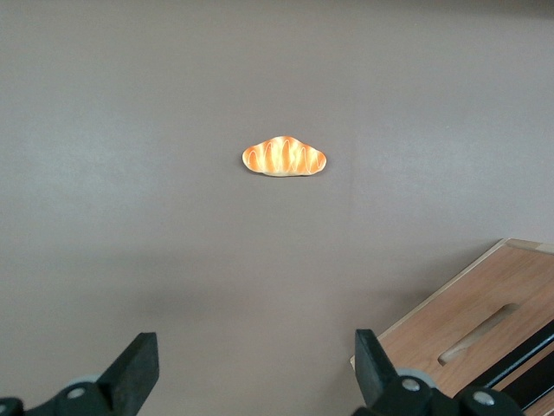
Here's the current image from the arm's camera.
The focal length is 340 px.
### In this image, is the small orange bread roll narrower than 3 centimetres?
nope

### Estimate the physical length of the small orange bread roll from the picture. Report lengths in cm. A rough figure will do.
13

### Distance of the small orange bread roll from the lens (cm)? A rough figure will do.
53

